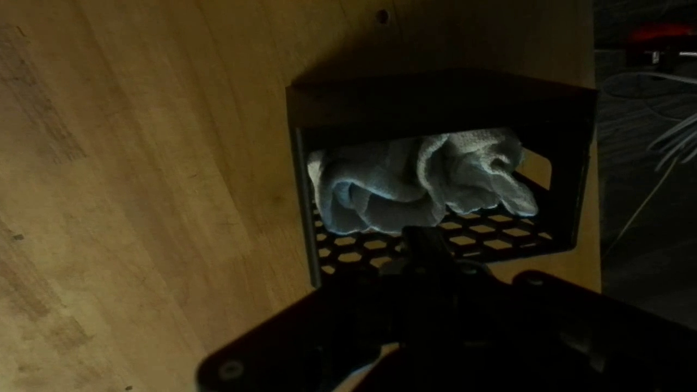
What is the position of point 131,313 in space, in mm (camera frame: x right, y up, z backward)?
(-181, -95, -330)

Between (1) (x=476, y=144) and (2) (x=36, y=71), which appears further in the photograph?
(2) (x=36, y=71)

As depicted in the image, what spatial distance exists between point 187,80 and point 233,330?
8.39 inches

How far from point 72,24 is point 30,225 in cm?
14.7

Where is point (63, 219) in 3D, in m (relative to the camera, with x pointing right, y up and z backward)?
(-0.210, -0.015, -0.292)

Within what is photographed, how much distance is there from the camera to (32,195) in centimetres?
28.2

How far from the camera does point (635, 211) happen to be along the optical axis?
146.3 cm

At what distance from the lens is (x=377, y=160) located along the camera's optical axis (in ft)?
0.70

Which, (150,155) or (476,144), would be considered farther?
(150,155)

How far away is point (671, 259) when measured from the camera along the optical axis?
158.5 cm

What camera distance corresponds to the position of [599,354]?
4.13 inches

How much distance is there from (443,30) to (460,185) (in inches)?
4.76

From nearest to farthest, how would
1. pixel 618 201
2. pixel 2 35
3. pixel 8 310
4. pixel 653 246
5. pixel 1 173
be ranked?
pixel 2 35, pixel 1 173, pixel 8 310, pixel 618 201, pixel 653 246

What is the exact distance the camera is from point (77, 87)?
0.857ft

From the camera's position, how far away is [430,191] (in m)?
0.23

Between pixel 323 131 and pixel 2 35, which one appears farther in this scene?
pixel 2 35

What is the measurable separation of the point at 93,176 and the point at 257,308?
16.4 centimetres

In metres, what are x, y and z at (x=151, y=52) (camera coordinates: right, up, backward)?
(-0.129, 0.095, -0.260)

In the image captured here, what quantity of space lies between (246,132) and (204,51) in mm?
59

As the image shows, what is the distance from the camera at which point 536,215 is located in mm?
229

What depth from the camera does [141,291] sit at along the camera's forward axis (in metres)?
0.32

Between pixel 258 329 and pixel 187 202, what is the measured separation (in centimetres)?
22.9

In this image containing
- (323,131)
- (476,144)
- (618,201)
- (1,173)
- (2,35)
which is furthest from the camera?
(618,201)
